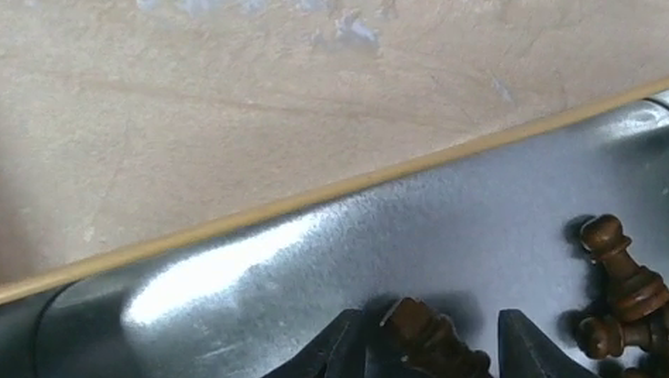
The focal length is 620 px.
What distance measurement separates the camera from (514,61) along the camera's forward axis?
16.6 cm

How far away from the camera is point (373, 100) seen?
164mm

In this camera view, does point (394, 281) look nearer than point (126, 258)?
No

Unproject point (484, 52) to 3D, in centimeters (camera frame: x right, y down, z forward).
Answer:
(4.1, -3.7, 16.6)

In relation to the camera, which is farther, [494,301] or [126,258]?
[494,301]

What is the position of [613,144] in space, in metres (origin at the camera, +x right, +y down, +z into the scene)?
(0.077, -0.013, 0.161)

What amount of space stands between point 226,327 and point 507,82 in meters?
0.098

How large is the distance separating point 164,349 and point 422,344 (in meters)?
0.063

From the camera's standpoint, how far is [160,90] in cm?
16.2

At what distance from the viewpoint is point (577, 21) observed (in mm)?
167

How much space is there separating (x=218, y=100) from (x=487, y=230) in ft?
0.250

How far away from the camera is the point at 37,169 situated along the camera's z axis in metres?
0.160

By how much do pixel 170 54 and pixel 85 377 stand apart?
8.1 centimetres

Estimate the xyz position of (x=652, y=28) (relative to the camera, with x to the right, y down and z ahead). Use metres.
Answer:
(0.091, -0.046, 0.168)

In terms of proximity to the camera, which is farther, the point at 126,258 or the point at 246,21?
the point at 246,21

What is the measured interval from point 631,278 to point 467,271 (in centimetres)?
4.3

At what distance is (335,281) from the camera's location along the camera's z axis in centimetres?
15.8

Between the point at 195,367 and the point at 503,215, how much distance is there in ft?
0.288

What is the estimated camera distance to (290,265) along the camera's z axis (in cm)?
15.8

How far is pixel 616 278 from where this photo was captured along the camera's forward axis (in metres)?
0.151

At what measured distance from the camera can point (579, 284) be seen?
0.523 feet
